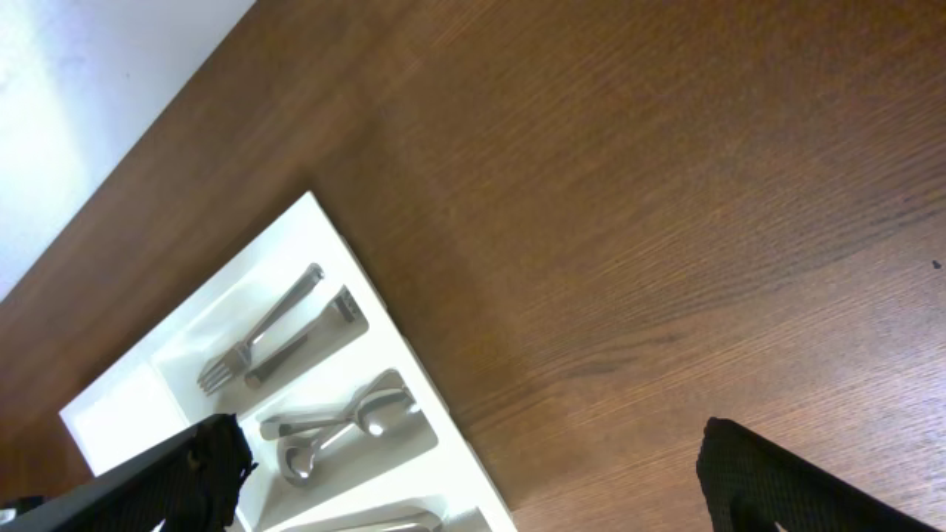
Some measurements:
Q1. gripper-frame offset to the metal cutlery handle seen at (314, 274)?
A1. Left by 140 mm, then down by 114 mm, then forward by 312 mm

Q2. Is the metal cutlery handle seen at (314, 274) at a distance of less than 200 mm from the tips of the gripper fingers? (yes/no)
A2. No

